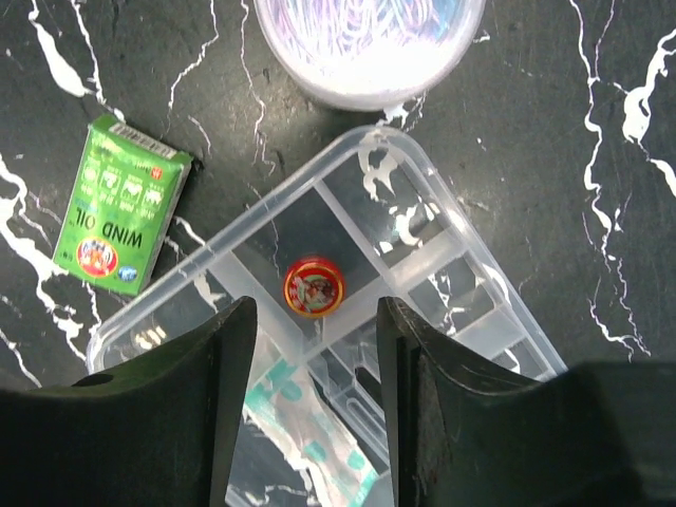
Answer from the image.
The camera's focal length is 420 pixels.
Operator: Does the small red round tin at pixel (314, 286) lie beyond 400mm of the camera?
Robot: No
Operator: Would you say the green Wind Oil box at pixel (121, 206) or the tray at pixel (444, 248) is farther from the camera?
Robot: tray
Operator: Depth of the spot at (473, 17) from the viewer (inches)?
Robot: 4.2
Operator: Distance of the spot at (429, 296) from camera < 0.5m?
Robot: Yes
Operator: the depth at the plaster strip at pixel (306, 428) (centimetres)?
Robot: 20.2
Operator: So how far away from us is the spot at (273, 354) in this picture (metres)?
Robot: 0.191
